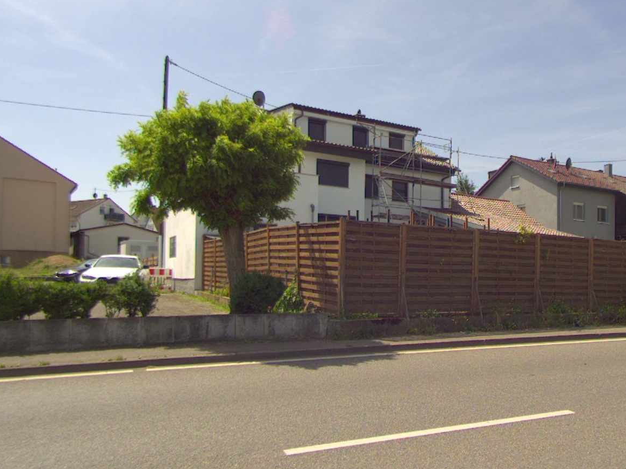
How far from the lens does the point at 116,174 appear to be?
9.87 m

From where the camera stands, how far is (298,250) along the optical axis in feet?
38.3

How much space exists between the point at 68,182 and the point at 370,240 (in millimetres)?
47549

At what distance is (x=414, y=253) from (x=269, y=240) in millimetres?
4075

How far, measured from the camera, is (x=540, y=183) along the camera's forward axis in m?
38.0

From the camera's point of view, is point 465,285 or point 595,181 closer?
point 465,285

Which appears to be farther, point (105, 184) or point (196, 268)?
point (196, 268)

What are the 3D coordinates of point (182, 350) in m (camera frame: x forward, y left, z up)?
(8.17, 1.90, -1.67)

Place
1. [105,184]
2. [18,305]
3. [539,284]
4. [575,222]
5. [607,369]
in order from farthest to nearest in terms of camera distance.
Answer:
[575,222], [539,284], [105,184], [18,305], [607,369]

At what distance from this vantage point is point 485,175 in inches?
1688

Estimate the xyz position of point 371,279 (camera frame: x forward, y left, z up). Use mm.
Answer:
(10448, -1180, -851)

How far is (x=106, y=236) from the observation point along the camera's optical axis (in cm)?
5823

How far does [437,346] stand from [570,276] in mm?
5500

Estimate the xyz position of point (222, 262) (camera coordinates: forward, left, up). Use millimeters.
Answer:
(10509, 1691, -526)

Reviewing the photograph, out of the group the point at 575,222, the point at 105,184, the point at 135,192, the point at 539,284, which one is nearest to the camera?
the point at 105,184

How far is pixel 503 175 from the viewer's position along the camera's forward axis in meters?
41.7

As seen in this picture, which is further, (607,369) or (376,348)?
(376,348)

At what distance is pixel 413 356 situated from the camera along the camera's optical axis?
818cm

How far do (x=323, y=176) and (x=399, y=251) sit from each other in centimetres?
1533

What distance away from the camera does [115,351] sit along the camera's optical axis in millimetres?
8067

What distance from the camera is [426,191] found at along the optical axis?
100 ft

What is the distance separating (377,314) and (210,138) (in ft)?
14.1

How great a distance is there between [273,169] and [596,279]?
29.0 ft
